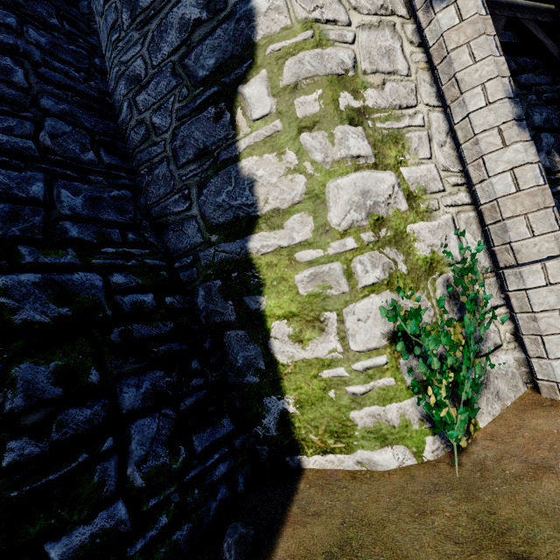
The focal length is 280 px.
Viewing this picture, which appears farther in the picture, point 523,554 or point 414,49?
point 414,49

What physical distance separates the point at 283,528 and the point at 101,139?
200 inches

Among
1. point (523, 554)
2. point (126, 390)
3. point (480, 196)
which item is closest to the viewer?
point (523, 554)

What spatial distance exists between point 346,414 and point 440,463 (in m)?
0.93

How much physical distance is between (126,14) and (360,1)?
3.28m

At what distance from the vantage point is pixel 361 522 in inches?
87.3

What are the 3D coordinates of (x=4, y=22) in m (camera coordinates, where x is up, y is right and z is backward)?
(3.81, -4.07, -4.14)

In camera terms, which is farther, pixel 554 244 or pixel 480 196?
pixel 480 196

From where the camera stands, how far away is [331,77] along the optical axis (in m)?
3.02

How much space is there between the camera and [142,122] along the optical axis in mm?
3955

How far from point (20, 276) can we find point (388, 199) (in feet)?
11.7

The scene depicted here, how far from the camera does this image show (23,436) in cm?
199

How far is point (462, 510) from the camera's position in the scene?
6.87 feet

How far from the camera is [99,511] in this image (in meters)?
2.08

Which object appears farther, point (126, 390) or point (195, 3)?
point (195, 3)

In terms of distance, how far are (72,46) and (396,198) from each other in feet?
20.2

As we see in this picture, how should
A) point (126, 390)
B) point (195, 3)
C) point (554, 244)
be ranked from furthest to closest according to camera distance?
1. point (195, 3)
2. point (554, 244)
3. point (126, 390)

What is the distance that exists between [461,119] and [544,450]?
3369mm

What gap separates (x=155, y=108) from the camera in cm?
383

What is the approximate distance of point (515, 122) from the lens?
9.55 ft

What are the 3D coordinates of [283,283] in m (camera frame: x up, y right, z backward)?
(-0.04, 0.03, -3.12)

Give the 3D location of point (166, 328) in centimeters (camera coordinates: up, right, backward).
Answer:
(-56, -131, -323)

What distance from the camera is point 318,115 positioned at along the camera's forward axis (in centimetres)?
298
